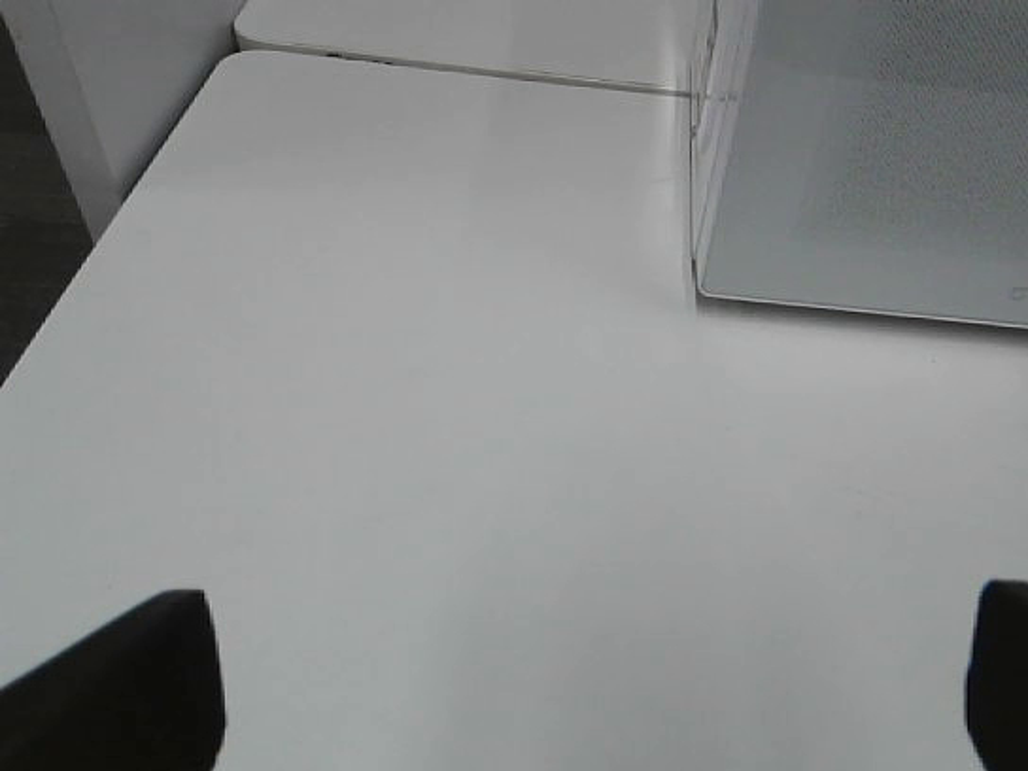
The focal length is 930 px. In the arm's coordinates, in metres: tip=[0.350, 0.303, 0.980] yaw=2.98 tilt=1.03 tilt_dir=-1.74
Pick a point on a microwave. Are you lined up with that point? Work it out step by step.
Microwave: at (955, 180)
Spot straight below the gripper: below the picture
Offset right in the picture ≈ 0.178 m
Offset up in the picture ≈ 0.321 m
Picture right, in the arm's axes = (cos(yaw), sin(yaw)) = (cos(2.98), sin(2.98)) = (-0.987, 0.161)
Picture up, in the arm's axes = (-sin(yaw), cos(yaw)) = (-0.161, -0.987)
Move = offset right · picture right + offset up · picture up = 0.178 · (-0.987, 0.161) + 0.321 · (-0.161, -0.987) = (-0.227, -0.288) m
New position = tip + move = (0.350, 0.303) + (-0.227, -0.288) = (0.123, 0.015) m
Length of the move = √((-0.227)² + (-0.288)²) = 0.367 m
Lined up (within 0.02 m)? 0.367 ≥ 0.02, so no
